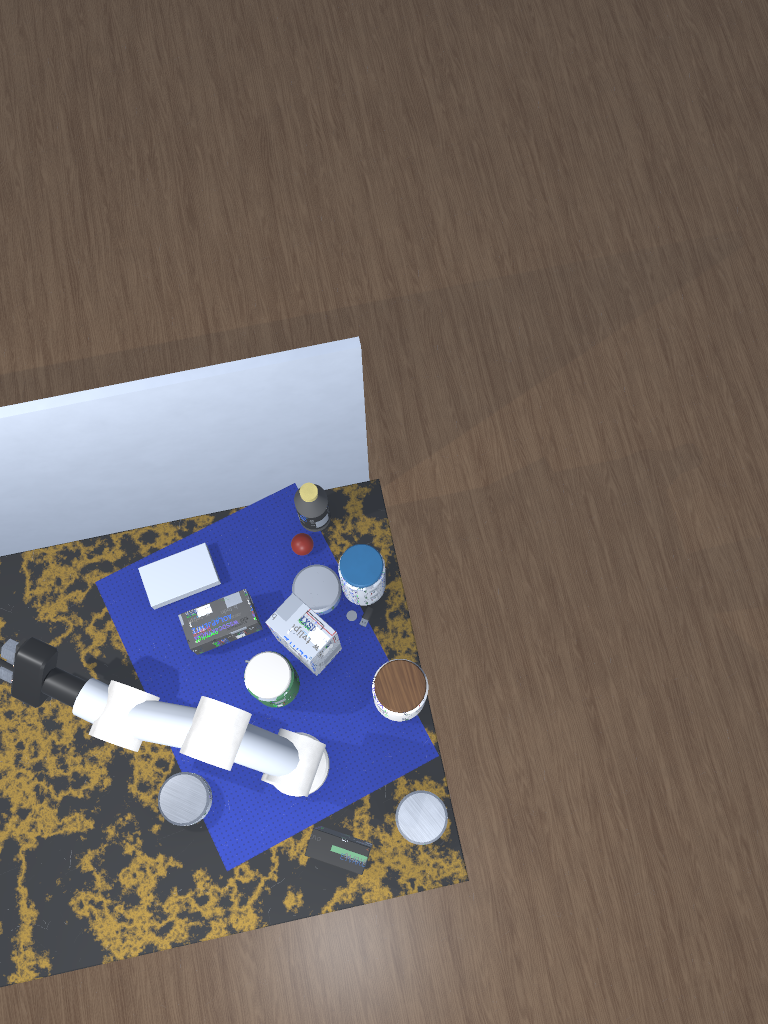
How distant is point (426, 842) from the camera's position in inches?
64.76

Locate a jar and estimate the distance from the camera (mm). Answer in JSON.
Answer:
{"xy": [362, 574], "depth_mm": 1645}

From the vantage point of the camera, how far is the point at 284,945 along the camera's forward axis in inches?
90.86

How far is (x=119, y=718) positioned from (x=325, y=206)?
1786 mm

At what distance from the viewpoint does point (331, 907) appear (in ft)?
5.414

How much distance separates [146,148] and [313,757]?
6.569 feet

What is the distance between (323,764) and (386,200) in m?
1.736

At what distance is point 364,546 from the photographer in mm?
1658

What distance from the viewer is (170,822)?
1658 millimetres

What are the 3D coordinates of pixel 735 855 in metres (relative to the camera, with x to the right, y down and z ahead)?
(0.813, 0.795, 2.356)

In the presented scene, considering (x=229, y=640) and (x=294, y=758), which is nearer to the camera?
(x=294, y=758)

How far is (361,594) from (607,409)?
1226 millimetres

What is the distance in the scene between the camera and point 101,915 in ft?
5.409

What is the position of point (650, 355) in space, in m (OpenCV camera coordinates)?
(0.708, -0.416, 2.706)

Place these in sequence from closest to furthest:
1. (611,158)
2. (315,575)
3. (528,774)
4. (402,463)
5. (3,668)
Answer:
(3,668), (315,575), (528,774), (402,463), (611,158)

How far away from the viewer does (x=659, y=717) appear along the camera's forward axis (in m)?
2.444

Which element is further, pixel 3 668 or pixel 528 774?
pixel 528 774

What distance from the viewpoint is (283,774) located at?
156.9 centimetres
